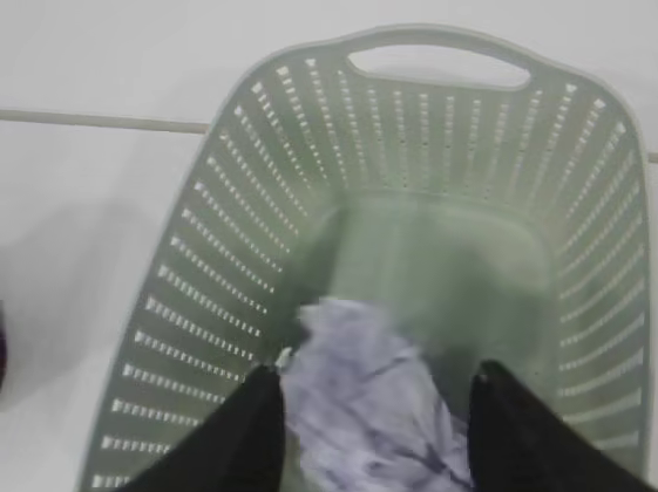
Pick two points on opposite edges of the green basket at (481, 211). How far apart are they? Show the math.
True size ≈ 16.1 cm
Edges: (149, 272), (648, 242)
Size in the image = √((648 − 149)² + (272 − 242)²) = 500 px
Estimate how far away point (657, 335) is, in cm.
25.1
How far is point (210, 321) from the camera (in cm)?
22.1
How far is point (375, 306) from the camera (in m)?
0.267
